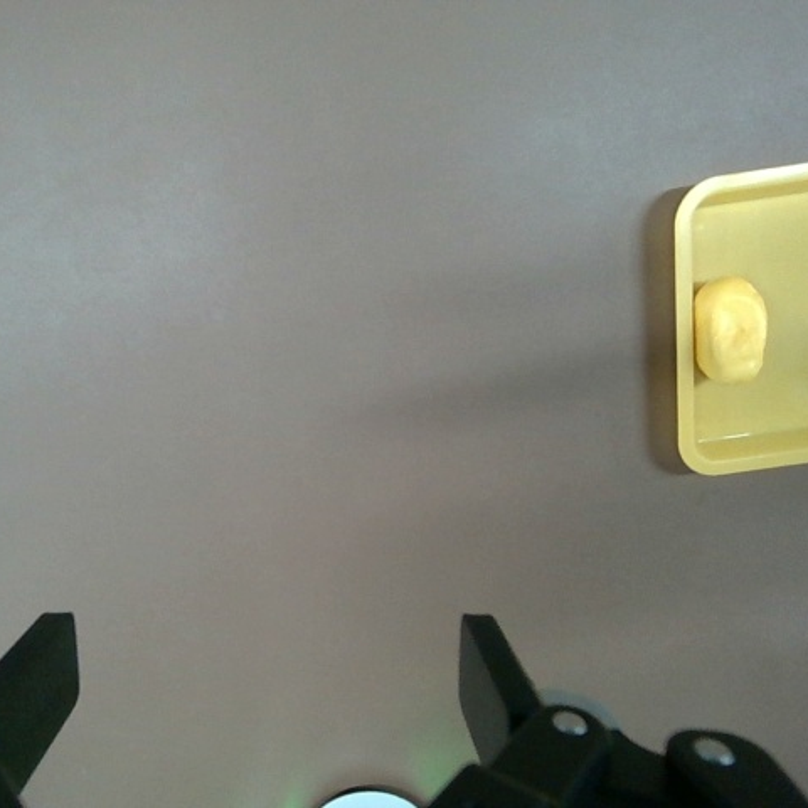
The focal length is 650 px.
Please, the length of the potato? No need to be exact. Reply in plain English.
Probably 92mm.
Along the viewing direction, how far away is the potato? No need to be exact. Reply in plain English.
Around 545mm.
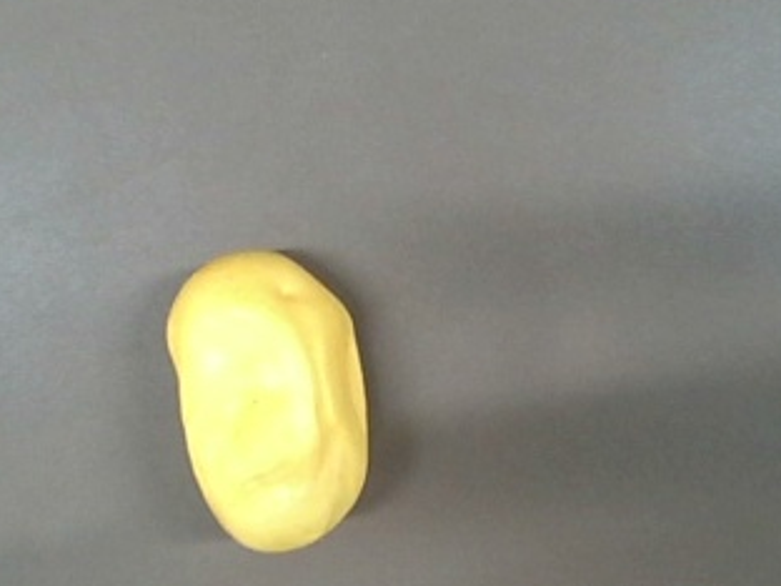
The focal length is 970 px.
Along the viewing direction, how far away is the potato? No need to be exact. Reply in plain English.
Around 282mm.
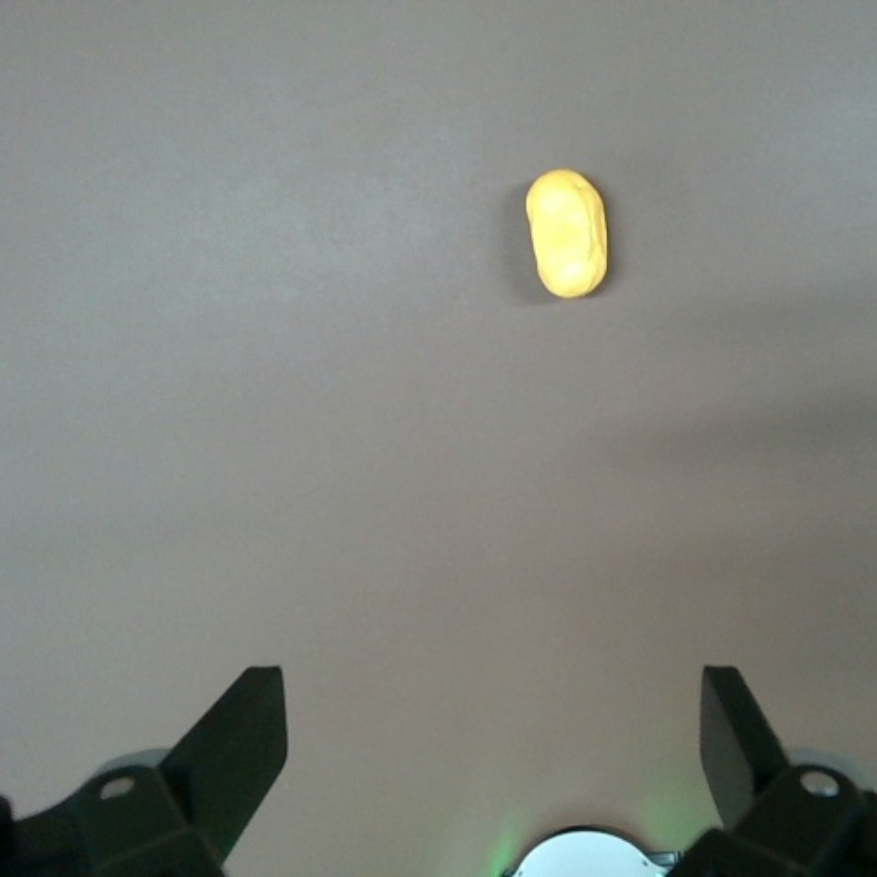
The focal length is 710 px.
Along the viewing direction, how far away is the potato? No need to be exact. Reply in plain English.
Around 512mm.
